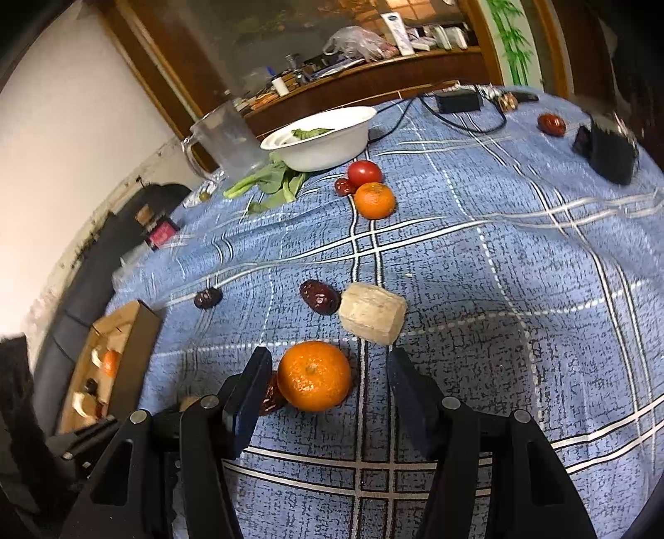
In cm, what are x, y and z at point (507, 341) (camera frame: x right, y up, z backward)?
(8.7, -2.7, -9.9)

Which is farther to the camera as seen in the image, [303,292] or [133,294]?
[133,294]

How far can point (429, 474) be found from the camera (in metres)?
0.08

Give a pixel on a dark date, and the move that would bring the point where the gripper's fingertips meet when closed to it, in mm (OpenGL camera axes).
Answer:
(318, 296), offset (-7, 30, -25)

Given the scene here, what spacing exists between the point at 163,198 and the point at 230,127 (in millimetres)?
1048

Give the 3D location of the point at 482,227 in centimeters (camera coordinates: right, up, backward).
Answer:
(10.2, 3.9, -14.3)

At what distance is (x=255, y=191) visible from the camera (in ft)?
1.17

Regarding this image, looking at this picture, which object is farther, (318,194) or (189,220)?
(189,220)

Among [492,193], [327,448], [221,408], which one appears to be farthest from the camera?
[492,193]

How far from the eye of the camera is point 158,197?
3.415ft

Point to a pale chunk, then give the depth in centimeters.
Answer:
(372,313), 12.2 centimeters

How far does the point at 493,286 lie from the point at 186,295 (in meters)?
0.28

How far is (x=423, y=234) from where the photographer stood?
165 millimetres

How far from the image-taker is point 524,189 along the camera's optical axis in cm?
14.5

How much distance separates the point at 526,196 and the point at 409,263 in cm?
11.4

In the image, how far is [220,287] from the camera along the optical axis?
9.11 inches

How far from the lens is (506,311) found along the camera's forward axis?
0.11 m

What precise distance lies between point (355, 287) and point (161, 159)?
5.537ft

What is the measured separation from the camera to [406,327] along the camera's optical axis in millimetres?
134
